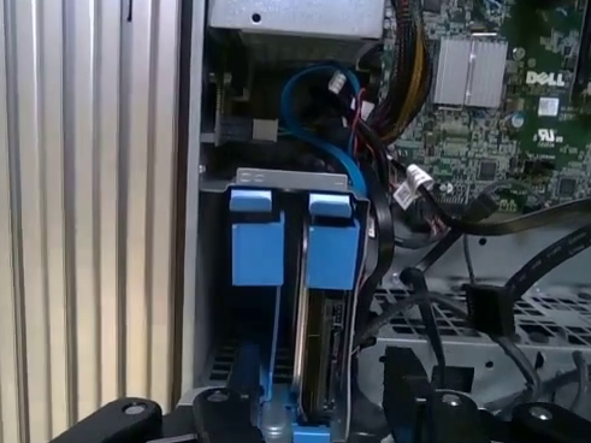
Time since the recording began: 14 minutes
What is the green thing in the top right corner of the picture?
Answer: It is a green circuit board inside a computer.
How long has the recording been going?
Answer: 14 minutes
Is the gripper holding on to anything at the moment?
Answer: It doesn't appear to be.
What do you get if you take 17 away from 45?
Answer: 28
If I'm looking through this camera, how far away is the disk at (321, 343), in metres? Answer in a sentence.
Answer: Its depth is about 0.208 m.
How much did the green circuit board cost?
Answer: Can't tell from the photo.
